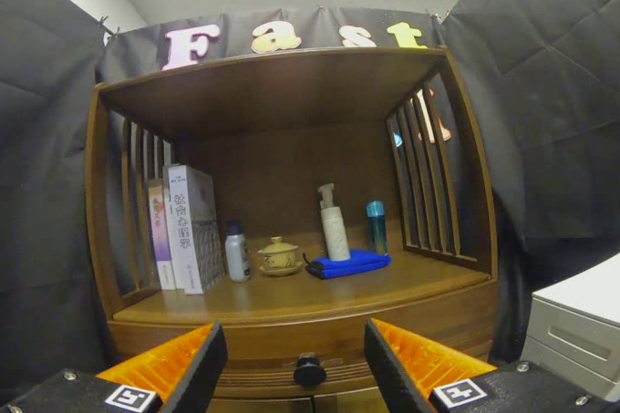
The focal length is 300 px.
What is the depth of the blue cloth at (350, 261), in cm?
55.3
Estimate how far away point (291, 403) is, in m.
0.283
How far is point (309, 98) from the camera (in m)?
0.518
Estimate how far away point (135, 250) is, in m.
0.429
